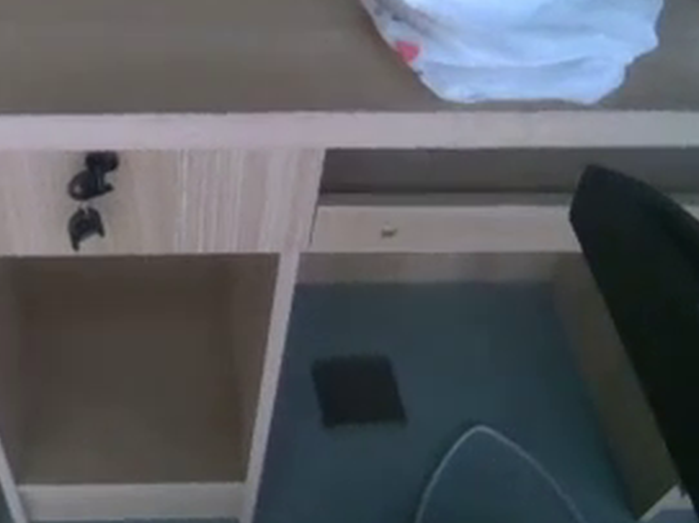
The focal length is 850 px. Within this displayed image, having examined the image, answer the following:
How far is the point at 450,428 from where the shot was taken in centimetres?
107.3

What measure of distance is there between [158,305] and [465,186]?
499 mm

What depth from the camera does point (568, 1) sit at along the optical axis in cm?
48.5

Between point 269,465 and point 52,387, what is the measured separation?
273mm

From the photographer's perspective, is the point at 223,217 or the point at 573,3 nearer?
the point at 573,3

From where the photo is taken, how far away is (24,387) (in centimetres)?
84.0

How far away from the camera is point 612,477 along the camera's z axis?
1.08 metres

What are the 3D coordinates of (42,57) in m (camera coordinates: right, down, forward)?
(-0.179, -0.119, 0.468)

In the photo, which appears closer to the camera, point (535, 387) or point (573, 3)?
point (573, 3)

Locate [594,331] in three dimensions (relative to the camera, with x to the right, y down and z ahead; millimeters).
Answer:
(294, 87, 1142)

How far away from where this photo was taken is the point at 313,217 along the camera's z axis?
1.836ft

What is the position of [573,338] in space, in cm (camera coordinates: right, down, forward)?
(27.7, 10.0, 117.0)

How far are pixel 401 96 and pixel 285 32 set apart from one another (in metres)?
0.08

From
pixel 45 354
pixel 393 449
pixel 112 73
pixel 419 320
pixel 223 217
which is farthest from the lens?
pixel 419 320

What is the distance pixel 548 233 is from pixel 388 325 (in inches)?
21.58

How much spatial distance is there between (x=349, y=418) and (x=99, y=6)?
0.67m

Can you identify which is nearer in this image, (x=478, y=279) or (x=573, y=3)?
(x=573, y=3)

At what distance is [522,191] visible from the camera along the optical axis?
1.955ft

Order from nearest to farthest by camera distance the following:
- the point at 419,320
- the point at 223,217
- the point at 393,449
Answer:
the point at 223,217 < the point at 393,449 < the point at 419,320

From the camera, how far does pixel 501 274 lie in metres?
1.23

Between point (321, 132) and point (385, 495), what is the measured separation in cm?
62.3

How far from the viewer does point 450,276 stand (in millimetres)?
1201

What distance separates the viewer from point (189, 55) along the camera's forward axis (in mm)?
491
